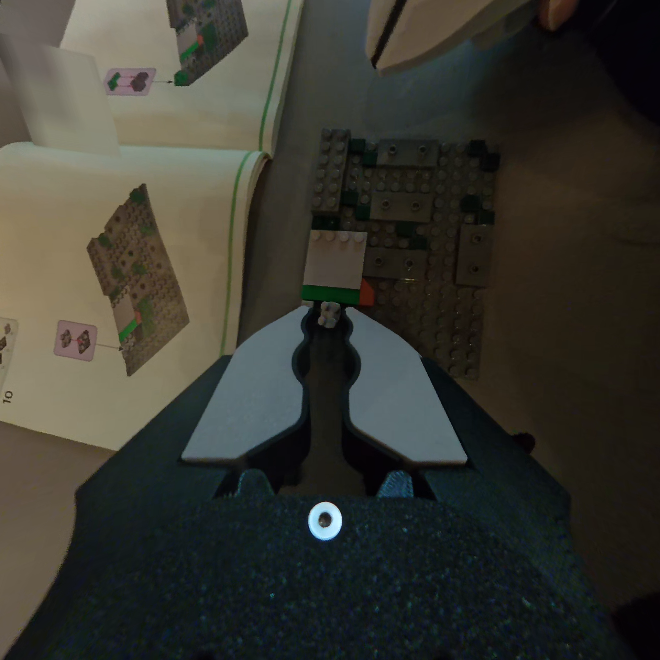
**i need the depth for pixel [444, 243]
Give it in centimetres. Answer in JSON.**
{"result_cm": 15.1}

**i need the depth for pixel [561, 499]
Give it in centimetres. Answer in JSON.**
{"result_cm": 12.6}

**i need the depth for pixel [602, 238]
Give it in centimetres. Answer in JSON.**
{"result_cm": 14.2}

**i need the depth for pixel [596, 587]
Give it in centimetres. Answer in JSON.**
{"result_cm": 12.6}

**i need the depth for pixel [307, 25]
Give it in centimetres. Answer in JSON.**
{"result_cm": 18.0}

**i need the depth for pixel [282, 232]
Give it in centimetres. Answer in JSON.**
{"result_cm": 16.8}

